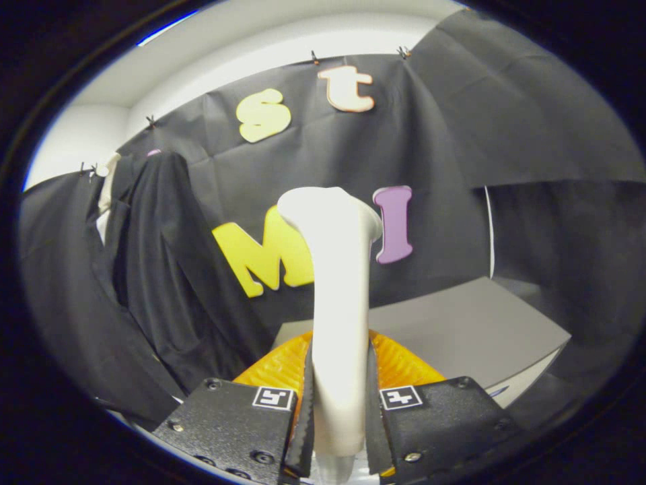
Next: pixel (272, 261) or the black garment at pixel (165, 269), which is closer to the camera?
=> black garment at pixel (165, 269)
How far are the black garment at pixel (165, 269) and the white garment steamer at pixel (340, 296) from each other (centimeters)? No need to be exact. Leave out the unit.
=> 30
How far is pixel (411, 244) from me, looking through this camera (centimeters)? No need to be exact. Leave out the unit.
=> 77
What's the z-distance of the white garment steamer at pixel (340, 296) from the camera (centimeters)? No need to be exact. Leave out the unit.
=> 12
For this image, determine the depth of pixel (196, 300). (in centimeters) No need to be exact. Leave out the unit.
=> 29
Pixel (384, 116) vs pixel (309, 383), which is nearer the lens?
=> pixel (309, 383)
Would pixel (436, 347) be more than 43 centimeters from the camera in this shot? Yes or no?
=> no
